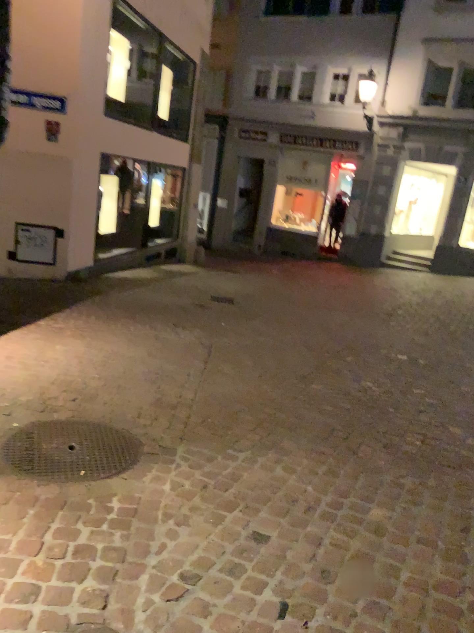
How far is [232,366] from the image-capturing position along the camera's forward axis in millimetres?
4398

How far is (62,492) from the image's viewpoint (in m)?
2.29

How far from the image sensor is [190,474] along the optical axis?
2.56 metres

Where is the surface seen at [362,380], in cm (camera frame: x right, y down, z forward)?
(101, 56, 415)

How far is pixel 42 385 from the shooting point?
346 cm

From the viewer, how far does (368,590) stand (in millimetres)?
1812

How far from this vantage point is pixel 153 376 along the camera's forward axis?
396 cm

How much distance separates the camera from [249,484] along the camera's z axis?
2494mm

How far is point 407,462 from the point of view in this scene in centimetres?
278

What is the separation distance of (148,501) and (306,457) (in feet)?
3.01

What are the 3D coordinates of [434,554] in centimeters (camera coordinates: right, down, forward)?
(77, 94, 202)

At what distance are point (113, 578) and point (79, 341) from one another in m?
2.98

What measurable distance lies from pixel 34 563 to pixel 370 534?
4.22 ft

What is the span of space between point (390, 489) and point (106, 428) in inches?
62.1

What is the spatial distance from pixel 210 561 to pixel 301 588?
1.13 ft

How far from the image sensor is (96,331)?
4.96 meters

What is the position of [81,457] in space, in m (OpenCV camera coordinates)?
(-0.78, 0.74, 2.63)

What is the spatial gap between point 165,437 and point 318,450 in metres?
0.87
